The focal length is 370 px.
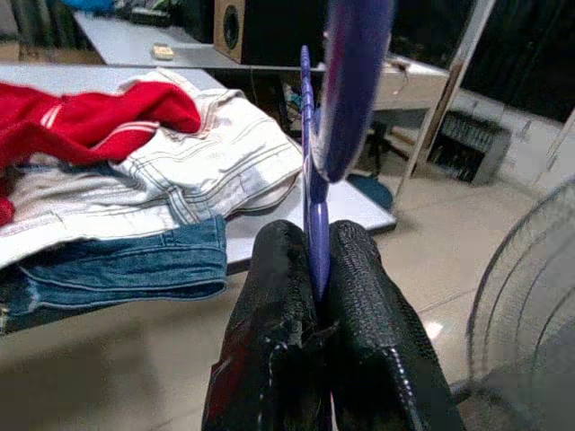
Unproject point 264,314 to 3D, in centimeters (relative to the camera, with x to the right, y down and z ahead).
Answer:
(-0.4, 1.7, 6.0)

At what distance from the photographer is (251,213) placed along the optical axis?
38.1cm

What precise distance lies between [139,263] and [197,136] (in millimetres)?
153

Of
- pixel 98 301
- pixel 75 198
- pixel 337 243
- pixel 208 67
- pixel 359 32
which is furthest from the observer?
pixel 208 67

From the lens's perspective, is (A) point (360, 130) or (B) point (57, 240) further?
(B) point (57, 240)

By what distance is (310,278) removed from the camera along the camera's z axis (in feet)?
0.238

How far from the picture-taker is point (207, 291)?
11.14 inches

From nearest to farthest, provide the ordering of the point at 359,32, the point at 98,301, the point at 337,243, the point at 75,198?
1. the point at 359,32
2. the point at 337,243
3. the point at 98,301
4. the point at 75,198

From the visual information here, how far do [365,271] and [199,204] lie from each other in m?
0.268

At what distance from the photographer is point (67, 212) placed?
0.292 meters

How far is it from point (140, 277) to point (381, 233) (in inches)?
10.01

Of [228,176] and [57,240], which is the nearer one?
[57,240]

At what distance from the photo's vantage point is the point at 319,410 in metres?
0.063

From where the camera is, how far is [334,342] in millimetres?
62

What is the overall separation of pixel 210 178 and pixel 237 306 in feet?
0.880

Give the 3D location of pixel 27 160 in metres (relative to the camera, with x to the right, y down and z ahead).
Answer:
(-0.221, -0.044, 0.308)

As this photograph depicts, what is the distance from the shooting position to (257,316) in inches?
2.38

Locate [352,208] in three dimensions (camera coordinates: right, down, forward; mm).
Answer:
(78, -3, 430)

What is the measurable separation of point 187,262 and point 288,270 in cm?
22.4

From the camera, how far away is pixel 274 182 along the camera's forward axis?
0.366m

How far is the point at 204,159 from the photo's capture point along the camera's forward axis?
335 mm

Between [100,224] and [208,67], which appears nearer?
[100,224]

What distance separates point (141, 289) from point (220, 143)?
0.162 meters
